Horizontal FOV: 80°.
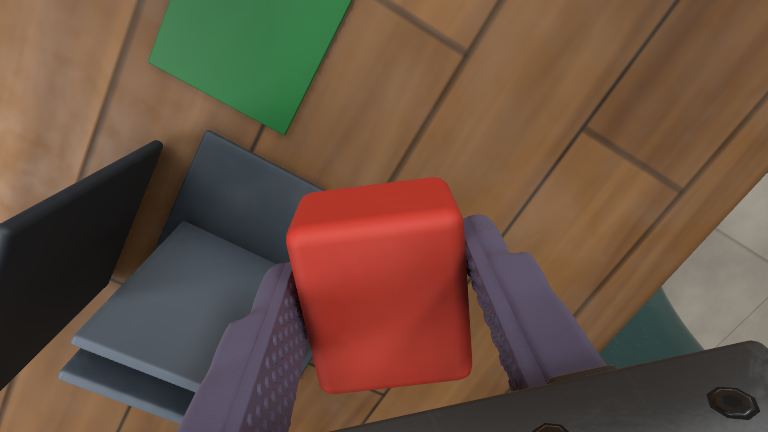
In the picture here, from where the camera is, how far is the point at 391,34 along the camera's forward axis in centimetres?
27.2

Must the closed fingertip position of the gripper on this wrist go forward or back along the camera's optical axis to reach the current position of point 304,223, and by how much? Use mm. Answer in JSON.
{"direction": "back", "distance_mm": 26}

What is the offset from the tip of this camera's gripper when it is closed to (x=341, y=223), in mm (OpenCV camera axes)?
(-11, -14, -28)

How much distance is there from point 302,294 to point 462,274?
0.05 metres

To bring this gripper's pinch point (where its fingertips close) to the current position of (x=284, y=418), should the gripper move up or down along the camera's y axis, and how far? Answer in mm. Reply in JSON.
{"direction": "down", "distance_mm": 32}

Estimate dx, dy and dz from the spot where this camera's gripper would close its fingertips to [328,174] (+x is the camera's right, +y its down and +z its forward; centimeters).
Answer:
(-3.7, -4.4, 15.3)

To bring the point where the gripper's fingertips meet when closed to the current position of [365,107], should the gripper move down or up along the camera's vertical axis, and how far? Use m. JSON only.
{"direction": "up", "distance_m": 0.085}

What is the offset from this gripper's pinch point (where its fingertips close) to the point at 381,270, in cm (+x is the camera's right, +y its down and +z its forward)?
(0.0, -0.1, -2.5)

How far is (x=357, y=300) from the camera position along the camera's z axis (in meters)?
0.13

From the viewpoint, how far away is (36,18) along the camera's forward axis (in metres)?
0.26

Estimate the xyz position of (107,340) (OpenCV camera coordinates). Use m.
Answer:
(-0.123, 0.055, 0.202)

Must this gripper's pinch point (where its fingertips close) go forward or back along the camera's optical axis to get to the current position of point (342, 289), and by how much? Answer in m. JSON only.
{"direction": "back", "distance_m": 0.023}

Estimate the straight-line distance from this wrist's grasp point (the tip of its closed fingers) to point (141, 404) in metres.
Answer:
0.14

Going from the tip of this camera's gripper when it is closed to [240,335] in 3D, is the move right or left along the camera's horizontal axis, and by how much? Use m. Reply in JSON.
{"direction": "left", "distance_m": 0.036}

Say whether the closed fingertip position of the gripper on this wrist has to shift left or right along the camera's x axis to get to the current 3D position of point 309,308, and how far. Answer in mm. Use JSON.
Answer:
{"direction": "left", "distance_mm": 21}

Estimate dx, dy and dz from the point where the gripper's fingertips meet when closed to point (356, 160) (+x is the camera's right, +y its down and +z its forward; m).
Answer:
(-0.018, -0.053, 0.150)

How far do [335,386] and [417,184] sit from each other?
68 millimetres

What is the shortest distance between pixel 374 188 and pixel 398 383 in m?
0.06

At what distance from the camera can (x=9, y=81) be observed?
0.28m

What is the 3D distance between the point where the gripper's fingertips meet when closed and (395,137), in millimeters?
160
